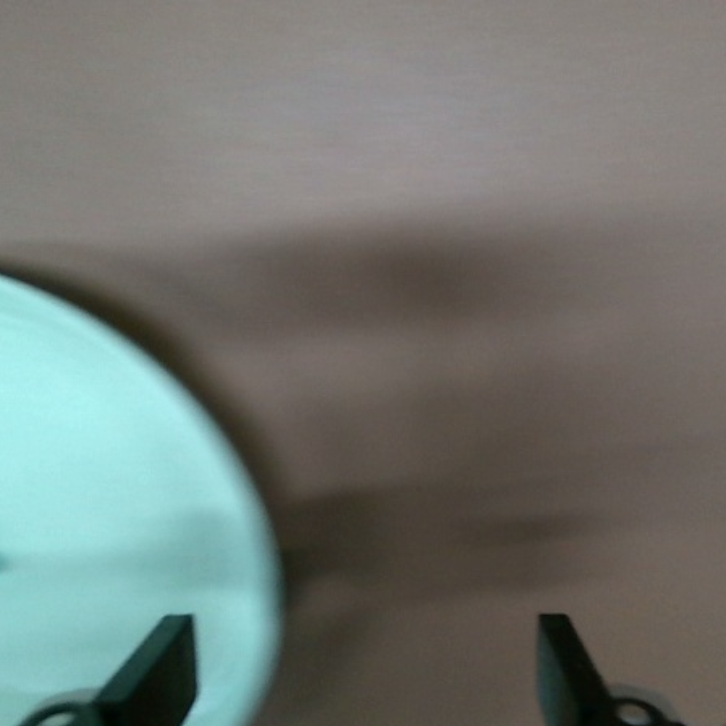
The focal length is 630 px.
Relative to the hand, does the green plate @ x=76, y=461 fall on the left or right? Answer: left
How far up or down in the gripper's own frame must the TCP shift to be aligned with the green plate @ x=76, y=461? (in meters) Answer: up 0.038 m
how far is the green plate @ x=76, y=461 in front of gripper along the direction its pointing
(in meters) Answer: approximately 0.036 m
